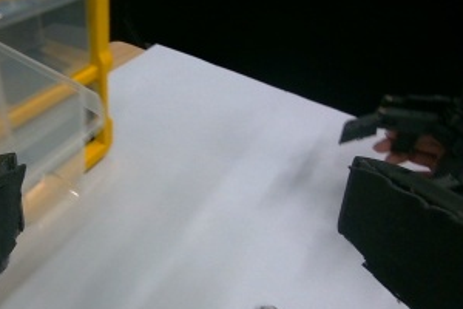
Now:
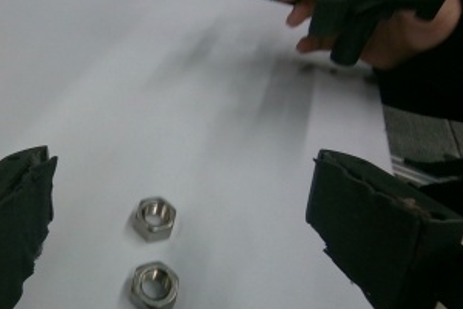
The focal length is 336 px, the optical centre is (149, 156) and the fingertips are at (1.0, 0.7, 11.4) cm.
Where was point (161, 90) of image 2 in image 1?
[272, 209]
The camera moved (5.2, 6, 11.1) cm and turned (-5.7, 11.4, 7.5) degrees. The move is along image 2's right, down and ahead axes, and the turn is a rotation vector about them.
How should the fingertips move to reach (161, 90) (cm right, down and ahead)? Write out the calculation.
In image 1: (272, 209)
Lens distortion: small
Without the rotation = (272, 209) rotated by (5.7, -11.4, -7.5) degrees = (203, 162)
Shift in y = 162 − 90 = 72 px
Pixels from centre = 162 − 156 = 6 px
Depth = (focal length × move down − pixels from centre × move ahead) ÷ shift = (336 × 6 − 6 × 11.1) ÷ 72 = (2016 − 66.6) ÷ 72 = 1949.4 ÷ 72 = 27.1 cm
Right of the camera = (x − centre x) × depth ÷ focal length = (161 − 149) × 27.1 ÷ 336 = 1.0 cm
Down from the camera = (y − centre y) × depth ÷ focal length = (90 − 156) × 27.1 ÷ 336 = -5.3 cm
From the fingertips = (right, down, depth) − fingertips = (1.0, -5.3, 27.1) − (1.0, 0.7, 11.4) = (0.0, -6.0, 15.7) cm
Between the fingers? no
